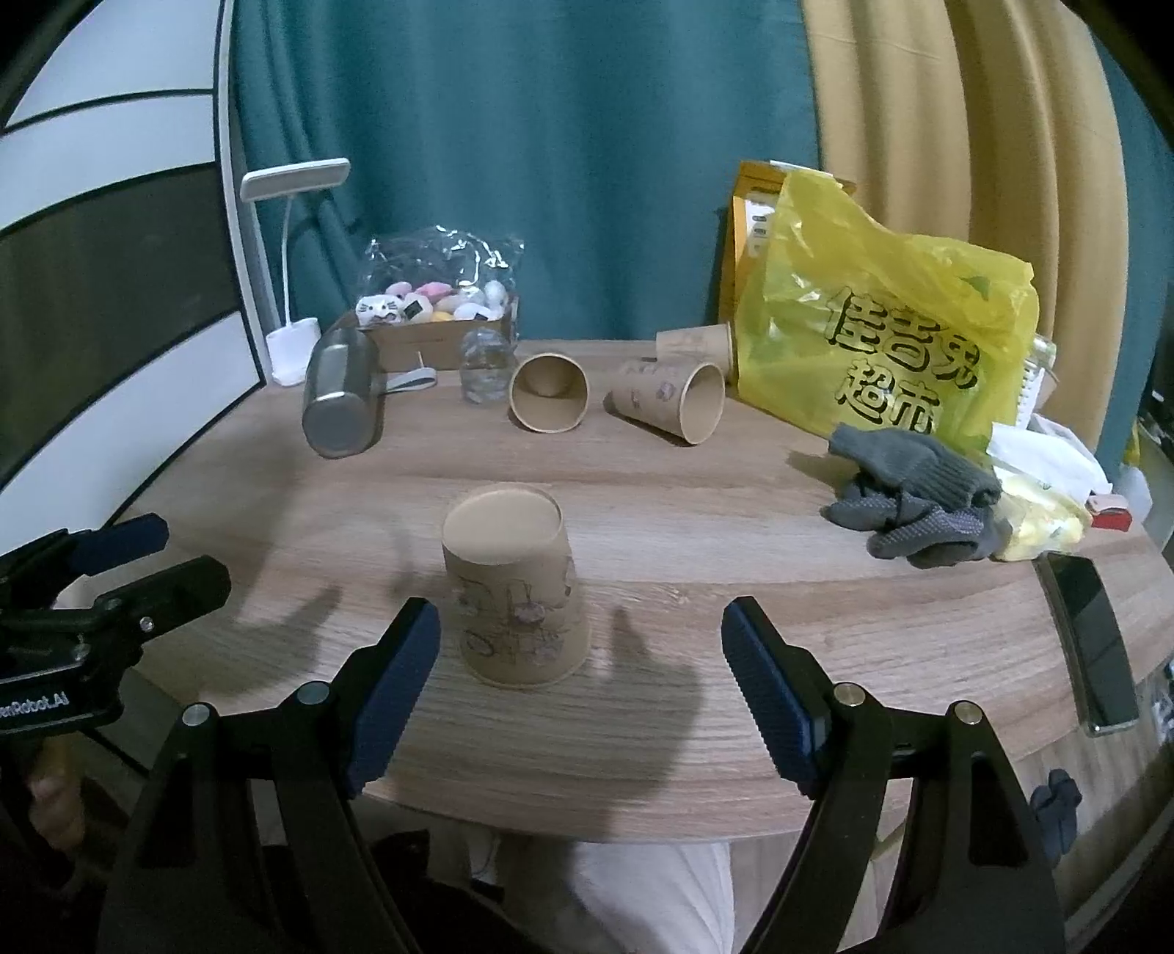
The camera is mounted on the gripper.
(1) nearer the camera? the white lamp or the large yellow plastic bag at pixel column 866, row 326
Solution: the large yellow plastic bag
(2) Longest visible extent of the printed cup at pixel column 679, row 395?
Solution: approx. 103 millimetres
(3) Please report the distance between the lens and the printed cup at pixel column 679, row 395.
Solution: approx. 348 millimetres
